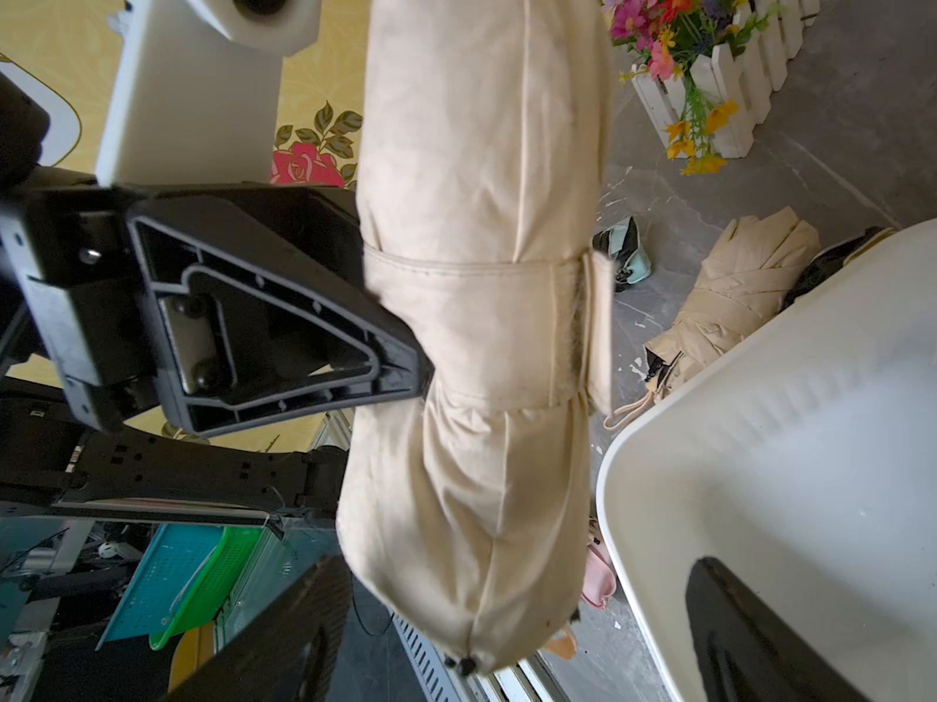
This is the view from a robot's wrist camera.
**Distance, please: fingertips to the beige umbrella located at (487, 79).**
I estimate 10.3cm.

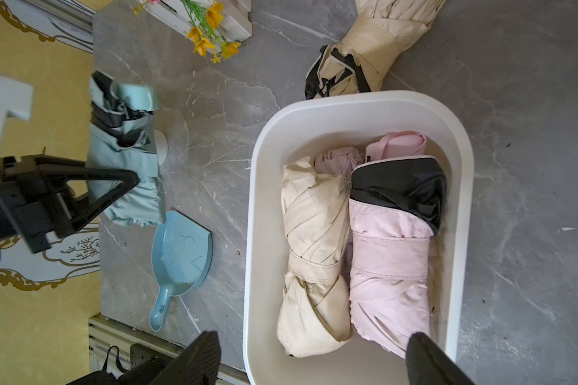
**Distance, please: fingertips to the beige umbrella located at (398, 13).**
I estimate 27.6cm.

